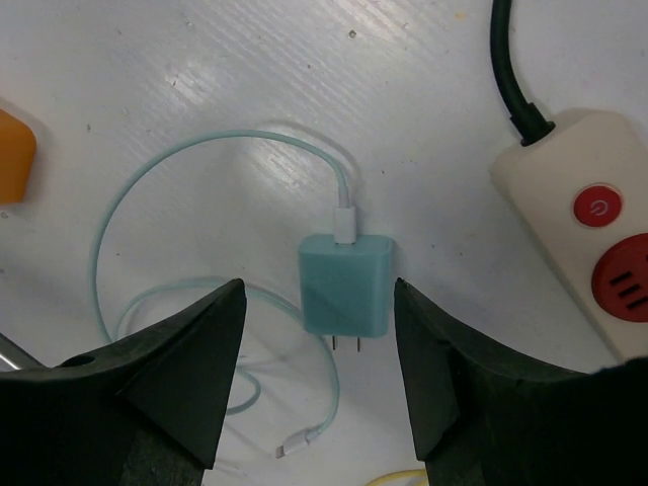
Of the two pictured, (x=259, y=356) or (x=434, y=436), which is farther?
(x=259, y=356)

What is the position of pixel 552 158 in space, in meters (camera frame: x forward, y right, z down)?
(0.142, 0.079, -0.030)

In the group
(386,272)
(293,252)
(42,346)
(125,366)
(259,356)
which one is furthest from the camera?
(42,346)

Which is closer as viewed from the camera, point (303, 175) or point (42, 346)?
point (303, 175)

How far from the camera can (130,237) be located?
0.722 ft

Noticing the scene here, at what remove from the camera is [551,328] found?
19.2cm

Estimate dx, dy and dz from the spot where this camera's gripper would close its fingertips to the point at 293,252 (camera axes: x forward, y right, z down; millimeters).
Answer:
(55, -15, -13)

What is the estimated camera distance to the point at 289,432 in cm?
24.6

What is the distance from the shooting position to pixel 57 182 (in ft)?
0.713

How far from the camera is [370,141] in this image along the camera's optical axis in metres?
0.180

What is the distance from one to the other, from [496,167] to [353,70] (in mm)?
73

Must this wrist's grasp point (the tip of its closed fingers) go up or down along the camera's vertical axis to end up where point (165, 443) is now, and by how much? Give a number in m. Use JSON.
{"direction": "down", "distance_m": 0.023}

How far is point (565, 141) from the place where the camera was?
0.457ft

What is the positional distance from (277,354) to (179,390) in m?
0.144

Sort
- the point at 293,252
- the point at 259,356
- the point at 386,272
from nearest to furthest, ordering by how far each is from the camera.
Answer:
the point at 386,272
the point at 293,252
the point at 259,356

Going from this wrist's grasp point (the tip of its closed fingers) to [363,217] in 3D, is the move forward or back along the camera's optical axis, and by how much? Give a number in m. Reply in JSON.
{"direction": "forward", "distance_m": 0.042}

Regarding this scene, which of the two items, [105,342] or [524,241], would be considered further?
[105,342]

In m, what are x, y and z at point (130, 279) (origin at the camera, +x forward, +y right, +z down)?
(0.230, -0.118, 0.022)

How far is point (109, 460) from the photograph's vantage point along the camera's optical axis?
0.065m

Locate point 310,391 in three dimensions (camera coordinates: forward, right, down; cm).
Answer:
(23.2, -1.3, 8.8)

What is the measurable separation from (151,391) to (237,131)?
5.53 inches

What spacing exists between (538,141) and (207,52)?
0.147 m

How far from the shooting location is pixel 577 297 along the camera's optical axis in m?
0.161

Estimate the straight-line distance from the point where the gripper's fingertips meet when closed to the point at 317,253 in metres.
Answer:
0.028

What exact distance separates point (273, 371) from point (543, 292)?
15.1 cm

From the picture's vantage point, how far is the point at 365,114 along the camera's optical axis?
17.6 centimetres
